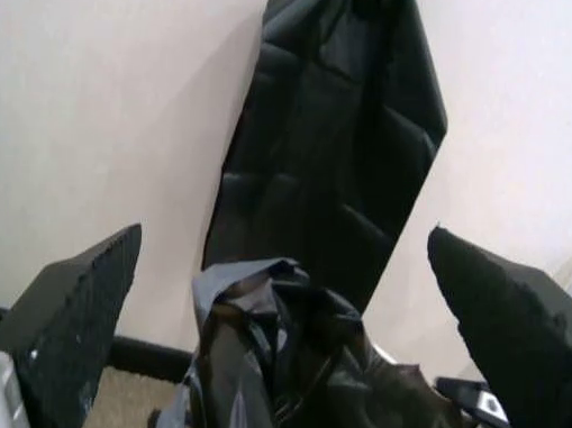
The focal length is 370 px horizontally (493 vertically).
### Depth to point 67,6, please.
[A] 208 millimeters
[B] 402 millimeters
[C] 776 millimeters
[B] 402 millimeters

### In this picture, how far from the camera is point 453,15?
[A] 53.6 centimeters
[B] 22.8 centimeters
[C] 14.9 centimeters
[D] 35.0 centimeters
[A] 53.6 centimeters

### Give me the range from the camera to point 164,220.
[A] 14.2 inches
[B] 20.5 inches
[B] 20.5 inches

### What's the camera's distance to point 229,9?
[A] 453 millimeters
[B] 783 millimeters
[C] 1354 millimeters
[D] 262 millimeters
[A] 453 millimeters

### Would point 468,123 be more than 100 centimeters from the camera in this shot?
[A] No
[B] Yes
[A] No

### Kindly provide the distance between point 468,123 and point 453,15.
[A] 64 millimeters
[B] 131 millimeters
[B] 131 millimeters

